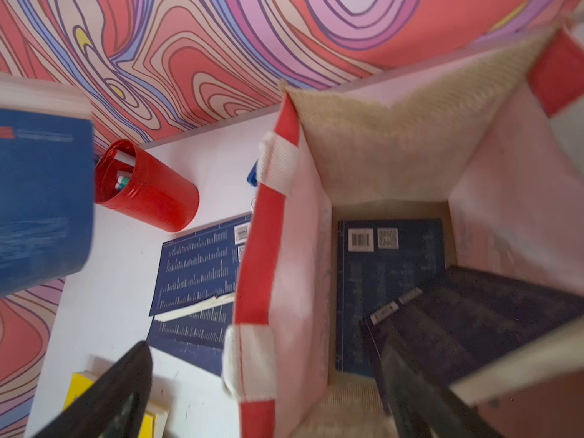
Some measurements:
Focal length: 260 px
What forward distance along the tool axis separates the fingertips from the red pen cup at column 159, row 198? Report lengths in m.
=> 0.34 m.
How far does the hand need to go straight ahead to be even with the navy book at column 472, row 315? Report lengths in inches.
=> 3 in.
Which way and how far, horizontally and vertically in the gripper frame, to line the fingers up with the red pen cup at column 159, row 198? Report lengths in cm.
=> 19 cm left; 10 cm down.
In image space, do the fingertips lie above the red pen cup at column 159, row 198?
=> No.
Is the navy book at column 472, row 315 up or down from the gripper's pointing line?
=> Down.
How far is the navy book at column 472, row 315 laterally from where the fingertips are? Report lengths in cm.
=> 15 cm right.
